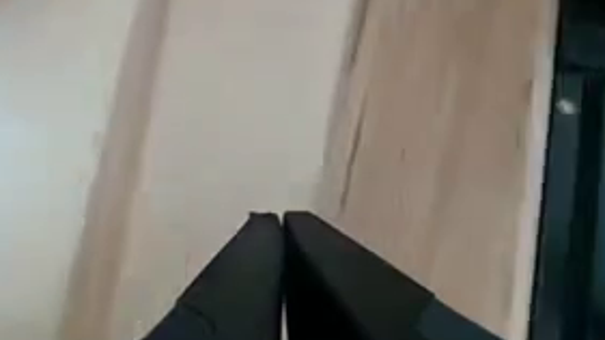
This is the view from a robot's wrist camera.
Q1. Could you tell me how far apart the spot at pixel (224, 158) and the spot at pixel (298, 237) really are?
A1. 5 centimeters

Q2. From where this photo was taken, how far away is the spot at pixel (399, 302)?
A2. 8 centimeters

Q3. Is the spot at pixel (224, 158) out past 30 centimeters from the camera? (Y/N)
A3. N

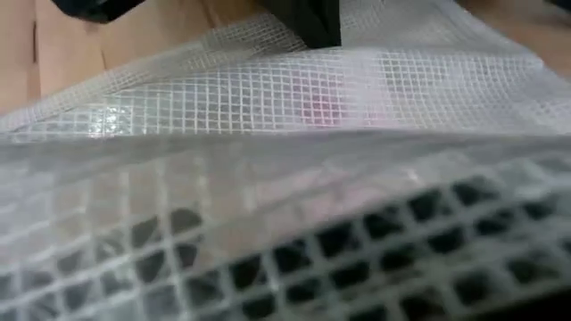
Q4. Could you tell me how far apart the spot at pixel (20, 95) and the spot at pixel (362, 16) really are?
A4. 23 centimeters

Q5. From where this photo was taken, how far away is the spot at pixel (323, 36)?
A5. 15 centimeters

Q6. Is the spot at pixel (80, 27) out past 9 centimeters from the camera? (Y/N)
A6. Y

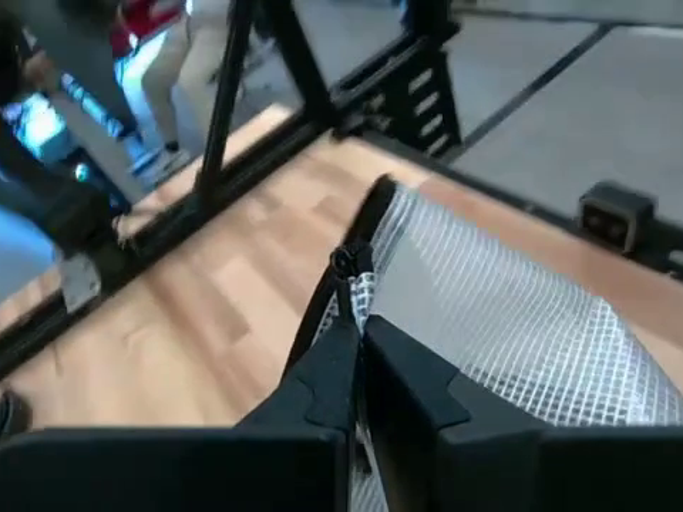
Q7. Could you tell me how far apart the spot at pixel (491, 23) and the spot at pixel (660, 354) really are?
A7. 281 centimeters

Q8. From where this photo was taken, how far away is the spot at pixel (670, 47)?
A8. 199 centimeters

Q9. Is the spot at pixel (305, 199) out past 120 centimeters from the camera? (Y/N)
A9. N

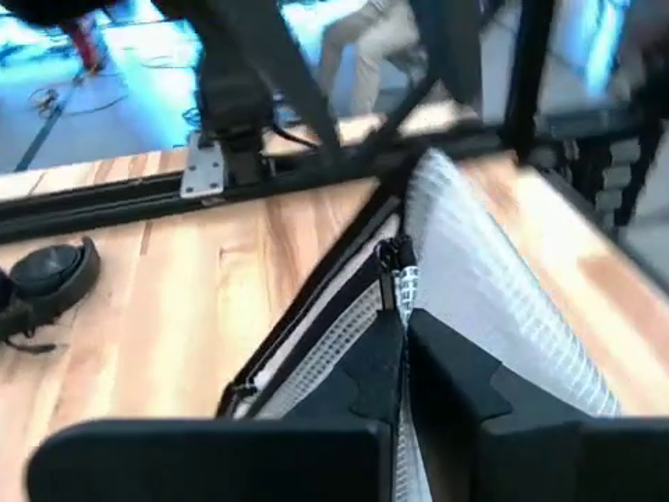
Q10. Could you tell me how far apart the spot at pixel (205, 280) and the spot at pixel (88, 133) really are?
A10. 296 centimeters

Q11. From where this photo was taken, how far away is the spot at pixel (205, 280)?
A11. 48 centimeters

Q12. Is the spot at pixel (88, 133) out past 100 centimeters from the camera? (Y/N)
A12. Y

